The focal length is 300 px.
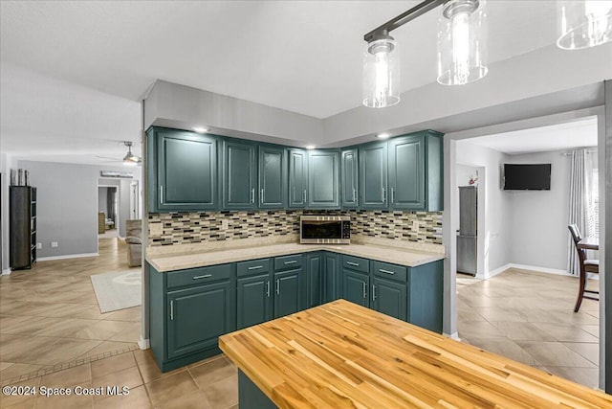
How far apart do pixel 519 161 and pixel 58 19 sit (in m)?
7.68

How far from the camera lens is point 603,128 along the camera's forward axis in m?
2.13

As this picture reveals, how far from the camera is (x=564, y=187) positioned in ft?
19.4

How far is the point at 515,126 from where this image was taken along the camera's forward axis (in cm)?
276

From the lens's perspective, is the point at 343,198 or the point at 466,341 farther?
the point at 343,198

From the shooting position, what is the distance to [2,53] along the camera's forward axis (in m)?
2.06

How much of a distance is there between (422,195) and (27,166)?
8.72 metres

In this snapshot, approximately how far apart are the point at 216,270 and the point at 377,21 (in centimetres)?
235

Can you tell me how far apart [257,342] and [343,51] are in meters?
1.89

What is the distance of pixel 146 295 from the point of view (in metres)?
2.99

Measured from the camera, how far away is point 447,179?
10.5 ft

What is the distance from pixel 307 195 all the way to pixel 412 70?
1988 millimetres

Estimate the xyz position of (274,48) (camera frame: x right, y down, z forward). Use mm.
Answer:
(-213, -1067, 2021)

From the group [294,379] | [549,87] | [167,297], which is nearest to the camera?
[294,379]

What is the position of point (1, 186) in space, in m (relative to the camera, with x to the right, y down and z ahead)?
(-5.84, -0.35, 5.66)

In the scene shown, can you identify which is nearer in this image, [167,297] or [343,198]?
[167,297]

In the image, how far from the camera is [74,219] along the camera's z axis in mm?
7461

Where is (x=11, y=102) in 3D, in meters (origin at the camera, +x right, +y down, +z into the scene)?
(-3.07, -1.07, 3.08)

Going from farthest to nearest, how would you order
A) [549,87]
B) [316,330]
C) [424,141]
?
[424,141]
[549,87]
[316,330]

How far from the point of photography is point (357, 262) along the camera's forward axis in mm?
3246

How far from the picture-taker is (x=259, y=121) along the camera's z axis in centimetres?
316

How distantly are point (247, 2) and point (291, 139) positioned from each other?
6.31ft
